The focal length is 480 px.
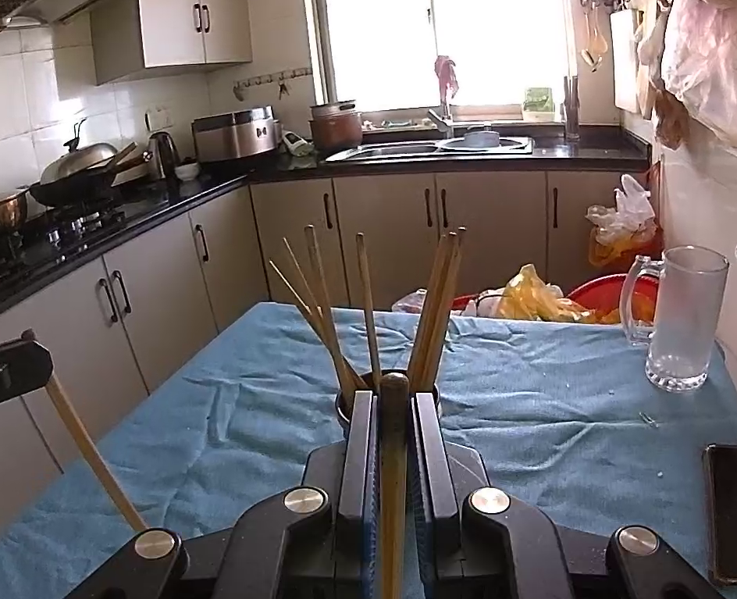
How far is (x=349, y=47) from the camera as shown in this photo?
6.714 feet

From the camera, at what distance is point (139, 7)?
137.0 centimetres

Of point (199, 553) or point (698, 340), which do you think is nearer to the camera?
point (199, 553)

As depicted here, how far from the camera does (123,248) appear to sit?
1221 millimetres

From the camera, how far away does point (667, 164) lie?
1056mm

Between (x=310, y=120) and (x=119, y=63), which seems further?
(x=310, y=120)

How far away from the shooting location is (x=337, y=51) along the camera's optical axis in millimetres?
2074

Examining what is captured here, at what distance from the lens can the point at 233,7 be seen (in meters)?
1.886

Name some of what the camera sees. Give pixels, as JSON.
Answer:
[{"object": "cup", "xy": [351, 407]}]

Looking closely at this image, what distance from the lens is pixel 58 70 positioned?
4.538 feet

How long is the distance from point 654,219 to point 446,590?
1358mm

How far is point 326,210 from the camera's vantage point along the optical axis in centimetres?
171.7

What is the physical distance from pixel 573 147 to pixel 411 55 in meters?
0.902

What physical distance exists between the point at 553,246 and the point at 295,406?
121.4 centimetres

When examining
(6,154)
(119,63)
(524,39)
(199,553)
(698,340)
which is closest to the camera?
(199,553)

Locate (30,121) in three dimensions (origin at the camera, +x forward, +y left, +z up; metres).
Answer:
(1.316, 1.217, 0.620)

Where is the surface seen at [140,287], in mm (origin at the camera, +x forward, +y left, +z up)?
(1296, 667, 32)

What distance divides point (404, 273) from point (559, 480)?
1362 millimetres
